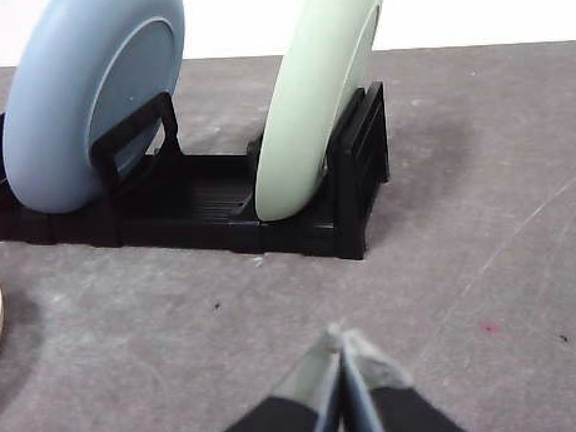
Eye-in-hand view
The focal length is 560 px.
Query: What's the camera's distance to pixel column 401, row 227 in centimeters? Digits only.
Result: 38.8
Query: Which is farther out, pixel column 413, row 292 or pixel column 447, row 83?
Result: pixel column 447, row 83
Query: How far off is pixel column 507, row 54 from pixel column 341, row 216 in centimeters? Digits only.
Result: 43.4
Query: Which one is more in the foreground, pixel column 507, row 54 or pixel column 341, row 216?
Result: pixel column 341, row 216
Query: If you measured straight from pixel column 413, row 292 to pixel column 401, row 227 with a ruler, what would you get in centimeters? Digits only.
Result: 7.2
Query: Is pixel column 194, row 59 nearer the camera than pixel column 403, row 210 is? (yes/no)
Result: No.
